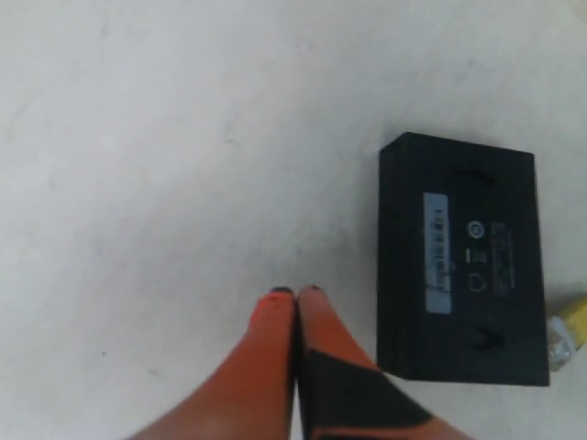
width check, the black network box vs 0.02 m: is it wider Yes
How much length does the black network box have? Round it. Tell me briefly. The estimate for the length of the black network box is 0.08 m.
